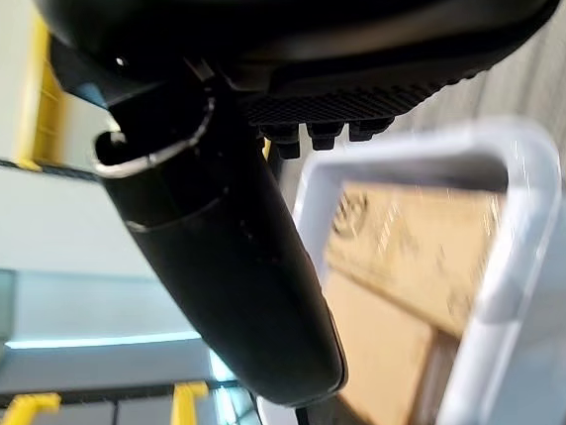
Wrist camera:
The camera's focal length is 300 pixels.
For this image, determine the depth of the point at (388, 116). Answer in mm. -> About 75 millimeters
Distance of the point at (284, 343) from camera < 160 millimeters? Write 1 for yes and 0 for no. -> 1
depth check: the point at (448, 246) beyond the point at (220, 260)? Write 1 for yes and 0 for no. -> 1
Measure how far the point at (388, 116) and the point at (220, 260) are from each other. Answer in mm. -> About 54 millimeters
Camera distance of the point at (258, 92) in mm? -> About 55 millimeters
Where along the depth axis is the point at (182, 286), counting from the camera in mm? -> About 59 millimeters
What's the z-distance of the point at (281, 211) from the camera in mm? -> About 62 millimeters
